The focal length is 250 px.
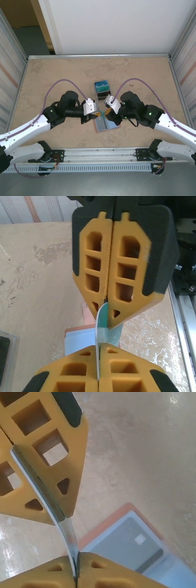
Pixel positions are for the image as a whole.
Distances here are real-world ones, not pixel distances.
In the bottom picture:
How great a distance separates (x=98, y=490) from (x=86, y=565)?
0.244 m

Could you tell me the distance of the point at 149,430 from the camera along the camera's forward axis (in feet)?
1.154

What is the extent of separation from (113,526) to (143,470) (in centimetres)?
8.5

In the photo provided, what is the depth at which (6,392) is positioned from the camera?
0.079 m

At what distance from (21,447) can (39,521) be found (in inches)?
1.10

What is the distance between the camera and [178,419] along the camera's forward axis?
1.162 feet

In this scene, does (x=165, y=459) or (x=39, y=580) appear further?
(x=165, y=459)

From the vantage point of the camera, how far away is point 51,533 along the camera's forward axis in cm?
30.8

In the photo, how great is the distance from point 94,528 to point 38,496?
0.734 feet

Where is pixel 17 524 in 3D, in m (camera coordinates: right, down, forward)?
(-0.104, 0.045, 0.315)

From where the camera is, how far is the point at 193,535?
0.295 meters

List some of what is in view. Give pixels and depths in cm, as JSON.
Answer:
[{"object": "card holder", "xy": [178, 585], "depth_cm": 26.8}]

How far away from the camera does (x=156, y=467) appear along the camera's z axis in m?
0.330

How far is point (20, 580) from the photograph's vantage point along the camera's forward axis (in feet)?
0.233

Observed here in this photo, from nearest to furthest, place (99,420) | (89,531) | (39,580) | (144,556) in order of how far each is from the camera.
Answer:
(39,580), (144,556), (89,531), (99,420)

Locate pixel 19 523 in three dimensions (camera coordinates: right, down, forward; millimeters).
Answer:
(-102, 43, 316)

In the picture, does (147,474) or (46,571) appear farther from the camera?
(147,474)

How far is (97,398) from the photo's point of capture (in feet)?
1.253
